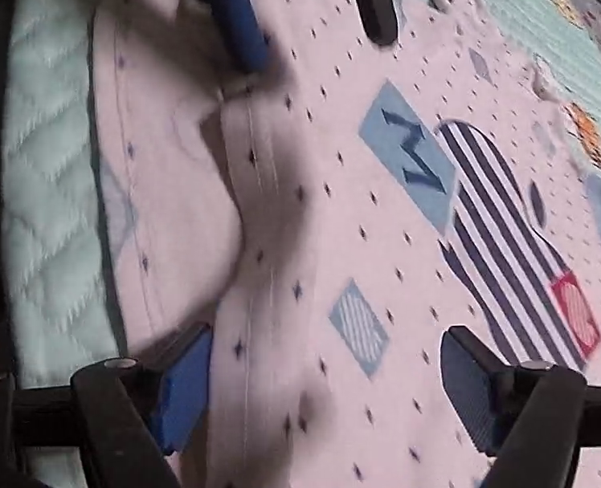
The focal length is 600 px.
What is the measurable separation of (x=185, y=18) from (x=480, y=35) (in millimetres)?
331

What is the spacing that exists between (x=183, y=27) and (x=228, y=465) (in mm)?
159

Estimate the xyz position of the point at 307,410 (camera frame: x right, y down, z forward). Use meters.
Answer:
(0.002, 0.051, 0.179)

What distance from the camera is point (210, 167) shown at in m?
0.197

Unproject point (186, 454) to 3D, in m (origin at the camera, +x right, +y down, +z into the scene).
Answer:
(-0.030, 0.056, 0.150)

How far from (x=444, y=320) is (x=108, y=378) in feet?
0.590

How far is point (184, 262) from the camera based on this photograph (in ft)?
0.576

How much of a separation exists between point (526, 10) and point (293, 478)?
69.1 cm

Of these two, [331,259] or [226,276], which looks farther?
[331,259]

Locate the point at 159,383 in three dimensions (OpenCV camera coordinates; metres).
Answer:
(-0.025, 0.025, 0.101)

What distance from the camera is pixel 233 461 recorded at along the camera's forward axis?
0.513 ft

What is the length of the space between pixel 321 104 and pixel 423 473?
0.158m

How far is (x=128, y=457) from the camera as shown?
0.072 metres

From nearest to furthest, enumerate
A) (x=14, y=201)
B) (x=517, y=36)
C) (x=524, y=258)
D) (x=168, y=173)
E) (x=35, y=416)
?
(x=35, y=416) < (x=14, y=201) < (x=168, y=173) < (x=524, y=258) < (x=517, y=36)

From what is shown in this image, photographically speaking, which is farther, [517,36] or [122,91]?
[517,36]

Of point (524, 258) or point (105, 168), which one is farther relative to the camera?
point (524, 258)

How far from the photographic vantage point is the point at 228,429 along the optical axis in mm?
160

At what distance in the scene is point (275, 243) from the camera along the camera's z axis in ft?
0.661

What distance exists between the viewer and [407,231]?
10.19 inches

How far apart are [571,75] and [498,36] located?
0.236 m

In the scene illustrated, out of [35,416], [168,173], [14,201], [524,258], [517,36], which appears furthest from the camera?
[517,36]

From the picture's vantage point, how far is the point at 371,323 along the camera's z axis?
0.710ft

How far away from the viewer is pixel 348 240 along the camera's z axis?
0.229m
